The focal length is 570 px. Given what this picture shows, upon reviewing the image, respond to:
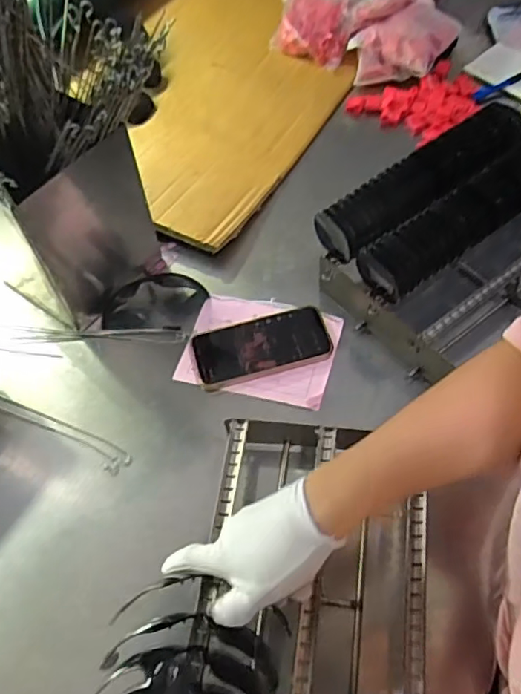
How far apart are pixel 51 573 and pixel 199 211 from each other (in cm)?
48.1

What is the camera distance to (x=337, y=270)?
0.67m

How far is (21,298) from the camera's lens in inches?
29.26

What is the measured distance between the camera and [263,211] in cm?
81.6

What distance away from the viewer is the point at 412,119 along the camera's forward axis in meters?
0.89

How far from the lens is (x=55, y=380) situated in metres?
0.67

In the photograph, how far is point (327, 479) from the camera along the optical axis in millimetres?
415

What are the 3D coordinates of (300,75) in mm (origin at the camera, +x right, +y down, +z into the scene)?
(66, -446, 971)

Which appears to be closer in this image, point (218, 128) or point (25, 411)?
point (25, 411)

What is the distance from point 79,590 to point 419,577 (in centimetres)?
31.9

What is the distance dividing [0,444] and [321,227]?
1.402 ft

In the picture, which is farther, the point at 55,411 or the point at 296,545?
the point at 55,411

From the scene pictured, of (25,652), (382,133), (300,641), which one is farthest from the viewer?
(382,133)

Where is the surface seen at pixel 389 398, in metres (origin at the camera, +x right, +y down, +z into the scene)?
(0.165, 0.066, 0.727)

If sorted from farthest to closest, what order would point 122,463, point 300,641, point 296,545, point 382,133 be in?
point 382,133 → point 122,463 → point 300,641 → point 296,545

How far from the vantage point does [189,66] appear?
3.193ft

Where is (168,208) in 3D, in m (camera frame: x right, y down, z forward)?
(-0.122, -0.183, 0.782)

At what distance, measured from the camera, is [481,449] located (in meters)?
0.41

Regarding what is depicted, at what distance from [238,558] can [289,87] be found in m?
0.79

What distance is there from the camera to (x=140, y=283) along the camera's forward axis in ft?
2.37

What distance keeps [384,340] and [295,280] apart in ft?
0.49

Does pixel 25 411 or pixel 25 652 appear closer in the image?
pixel 25 652

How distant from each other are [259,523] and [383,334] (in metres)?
0.31
